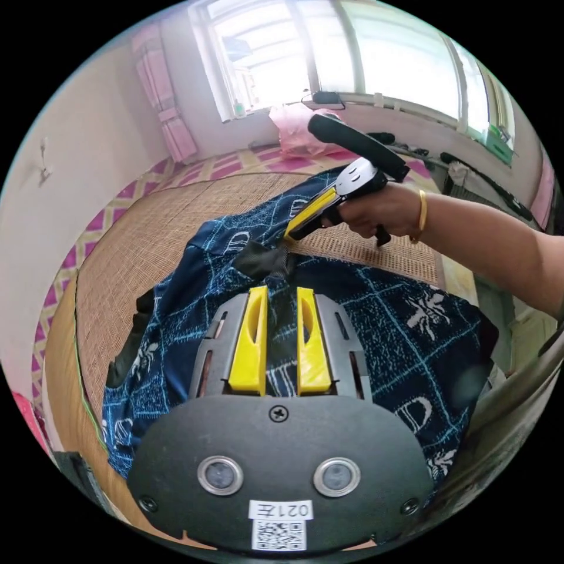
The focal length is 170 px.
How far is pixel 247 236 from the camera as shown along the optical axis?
51.2 cm

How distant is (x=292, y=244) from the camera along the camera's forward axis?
1.489 feet
